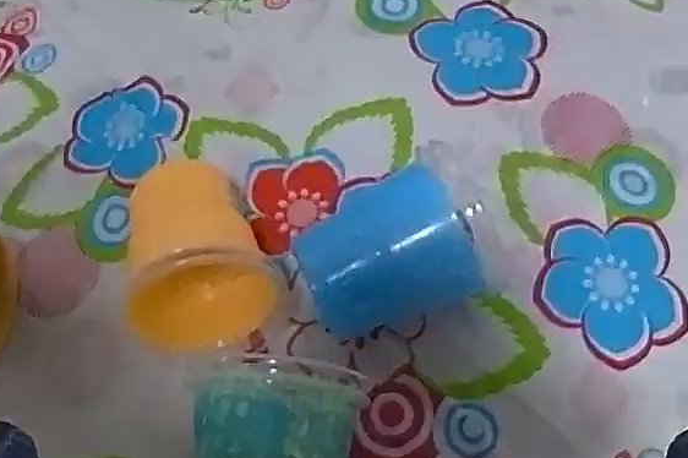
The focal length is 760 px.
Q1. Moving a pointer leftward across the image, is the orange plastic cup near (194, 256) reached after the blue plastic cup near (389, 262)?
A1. yes

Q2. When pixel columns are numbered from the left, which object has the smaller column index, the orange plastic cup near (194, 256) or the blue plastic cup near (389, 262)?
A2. the orange plastic cup

